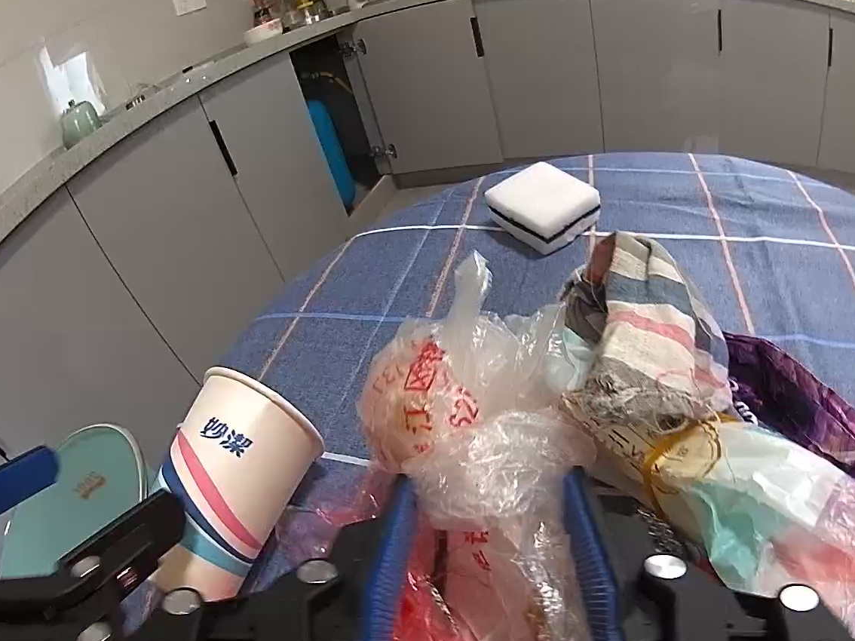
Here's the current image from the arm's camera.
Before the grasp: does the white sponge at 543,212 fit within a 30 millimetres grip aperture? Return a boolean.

false

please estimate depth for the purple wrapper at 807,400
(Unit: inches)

5.5 inches

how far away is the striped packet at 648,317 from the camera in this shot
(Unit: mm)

131 millimetres

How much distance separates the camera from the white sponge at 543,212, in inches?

11.0 inches

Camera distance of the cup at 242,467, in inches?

5.8 inches

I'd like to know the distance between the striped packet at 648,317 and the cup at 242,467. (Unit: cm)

14.5 centimetres

